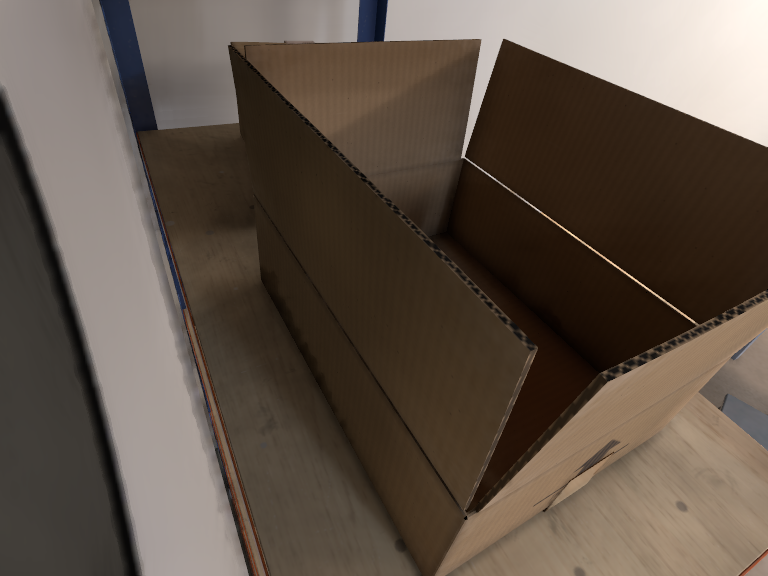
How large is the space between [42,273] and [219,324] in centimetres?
39.8

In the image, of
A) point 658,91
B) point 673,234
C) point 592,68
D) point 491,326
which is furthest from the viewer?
point 658,91

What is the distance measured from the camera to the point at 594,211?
1.386ft

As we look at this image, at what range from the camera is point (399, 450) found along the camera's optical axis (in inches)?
11.19

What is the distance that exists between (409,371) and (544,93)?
348mm

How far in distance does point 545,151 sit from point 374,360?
0.31 m

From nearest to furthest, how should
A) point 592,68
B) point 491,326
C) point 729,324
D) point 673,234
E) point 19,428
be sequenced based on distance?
1. point 491,326
2. point 729,324
3. point 673,234
4. point 19,428
5. point 592,68

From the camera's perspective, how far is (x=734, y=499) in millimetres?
379

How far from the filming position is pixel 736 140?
321 mm

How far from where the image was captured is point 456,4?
3.397 ft

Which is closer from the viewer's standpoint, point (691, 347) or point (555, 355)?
point (691, 347)

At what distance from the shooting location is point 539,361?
18.33 inches

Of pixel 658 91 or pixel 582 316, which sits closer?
pixel 582 316

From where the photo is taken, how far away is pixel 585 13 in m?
1.23

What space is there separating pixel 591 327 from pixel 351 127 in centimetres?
31.7

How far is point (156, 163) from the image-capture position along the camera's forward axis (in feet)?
2.27

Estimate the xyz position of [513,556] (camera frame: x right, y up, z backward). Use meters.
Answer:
(0.094, -0.195, -0.327)

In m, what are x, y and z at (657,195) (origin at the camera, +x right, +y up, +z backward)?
(0.227, 0.077, -0.373)

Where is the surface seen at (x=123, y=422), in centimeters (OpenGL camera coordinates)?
(-1.1, -0.6, -1.9)

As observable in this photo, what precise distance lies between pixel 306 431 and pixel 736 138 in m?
0.40

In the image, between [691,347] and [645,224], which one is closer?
[691,347]

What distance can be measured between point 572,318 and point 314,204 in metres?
0.32

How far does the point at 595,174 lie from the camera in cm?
41.5
